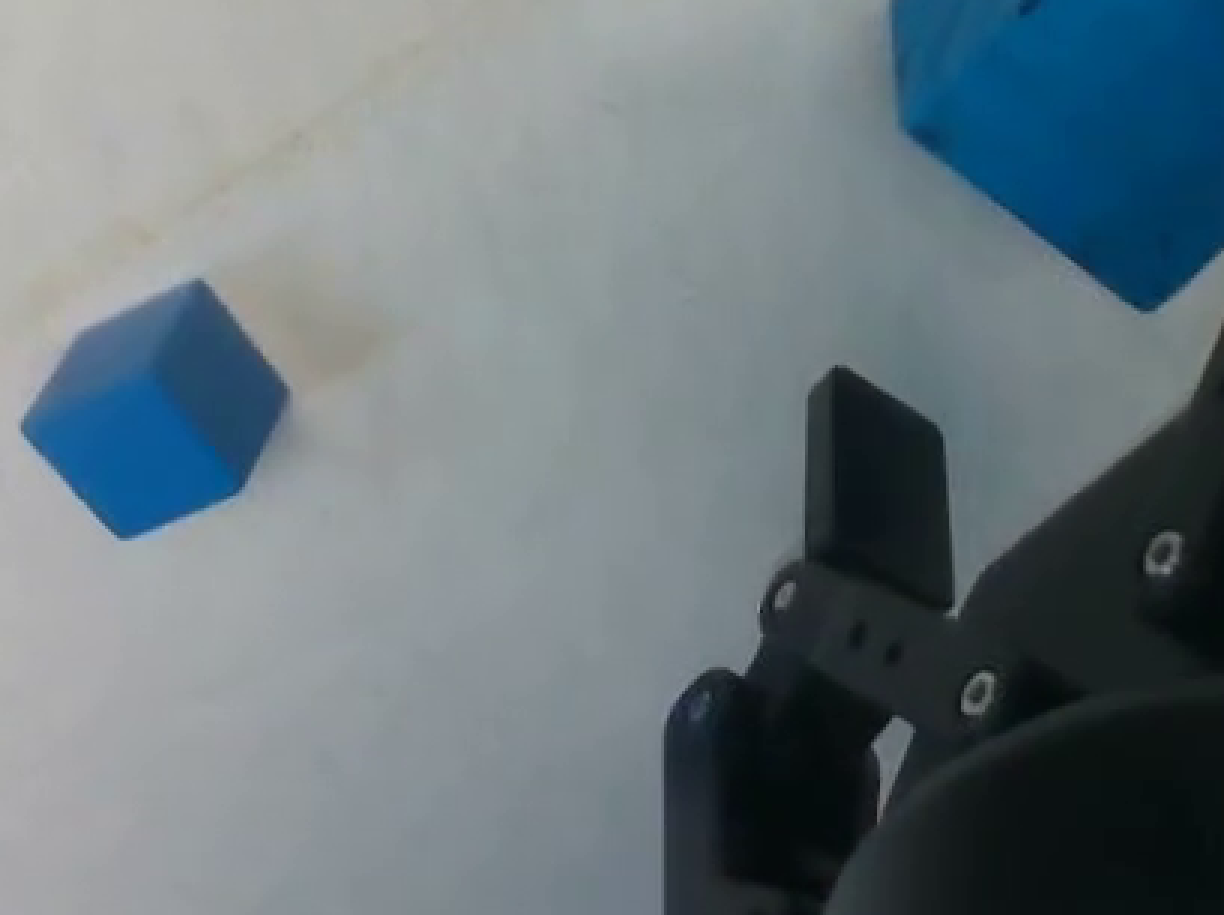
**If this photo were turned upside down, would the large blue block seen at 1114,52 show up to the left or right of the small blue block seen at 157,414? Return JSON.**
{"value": "left"}

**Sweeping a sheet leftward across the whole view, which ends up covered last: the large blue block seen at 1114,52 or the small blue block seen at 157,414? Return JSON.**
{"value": "the small blue block"}

